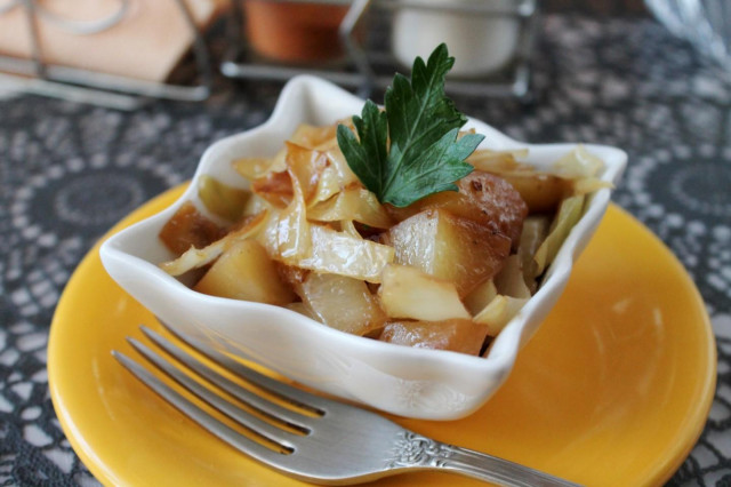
[request] Compute the depth of the green herb garnish in camera coordinates. Give it in centimetres.
[reply] Roughly 30.3 centimeters
[request] Estimate depth: the potato and cabbage stew. Give it in centimetres.
[reply] Roughly 29.4 centimeters
[request] Tell me the distance between the camera and the white ceramic bowl. Give it in centimetres.
[reply] Roughly 27.0 centimeters
